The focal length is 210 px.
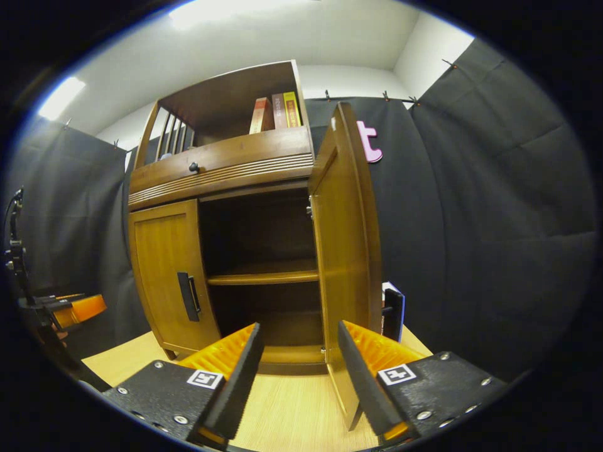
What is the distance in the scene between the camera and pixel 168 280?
46.5 centimetres

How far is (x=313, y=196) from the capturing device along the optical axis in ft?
1.354

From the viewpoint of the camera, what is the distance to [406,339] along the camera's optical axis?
0.573m

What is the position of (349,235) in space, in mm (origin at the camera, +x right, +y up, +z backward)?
(44, -9, -183)

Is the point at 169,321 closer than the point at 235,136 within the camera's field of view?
Yes

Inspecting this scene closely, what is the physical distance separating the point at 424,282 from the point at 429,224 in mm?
371

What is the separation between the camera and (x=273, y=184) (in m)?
0.465

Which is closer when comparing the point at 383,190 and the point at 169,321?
the point at 169,321

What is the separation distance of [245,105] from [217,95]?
164 millimetres

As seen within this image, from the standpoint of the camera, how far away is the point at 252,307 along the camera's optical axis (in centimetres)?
90.4

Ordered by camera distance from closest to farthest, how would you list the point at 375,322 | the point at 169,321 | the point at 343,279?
the point at 375,322
the point at 343,279
the point at 169,321

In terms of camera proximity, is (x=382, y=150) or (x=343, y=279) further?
(x=382, y=150)

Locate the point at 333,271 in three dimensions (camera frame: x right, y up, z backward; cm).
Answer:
(4.7, -7.5, -28.6)

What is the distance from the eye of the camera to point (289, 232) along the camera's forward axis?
2.883ft

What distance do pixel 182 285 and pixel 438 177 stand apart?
4.470 ft

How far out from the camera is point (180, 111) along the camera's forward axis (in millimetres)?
722

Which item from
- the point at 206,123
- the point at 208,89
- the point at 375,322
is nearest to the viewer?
the point at 375,322

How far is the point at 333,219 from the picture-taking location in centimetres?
24.7

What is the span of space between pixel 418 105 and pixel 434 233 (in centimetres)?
102.6

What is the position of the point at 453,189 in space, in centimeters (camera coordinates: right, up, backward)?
(88.3, 24.3, -91.1)

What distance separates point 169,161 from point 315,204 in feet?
1.484

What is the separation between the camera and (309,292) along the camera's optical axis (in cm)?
88.9

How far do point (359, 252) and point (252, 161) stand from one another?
40.2 centimetres
